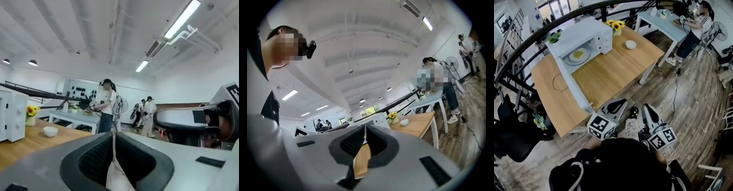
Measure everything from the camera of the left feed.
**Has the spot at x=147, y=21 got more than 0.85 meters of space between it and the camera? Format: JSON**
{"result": true}

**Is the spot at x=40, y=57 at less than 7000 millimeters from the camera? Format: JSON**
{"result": true}

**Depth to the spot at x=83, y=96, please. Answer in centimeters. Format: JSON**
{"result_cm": 589.9}

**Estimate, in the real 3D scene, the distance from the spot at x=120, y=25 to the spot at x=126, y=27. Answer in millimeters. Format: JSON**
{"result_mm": 249}

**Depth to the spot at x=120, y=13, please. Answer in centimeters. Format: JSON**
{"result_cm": 187.9}

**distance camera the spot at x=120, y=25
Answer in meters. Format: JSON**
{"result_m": 2.285}

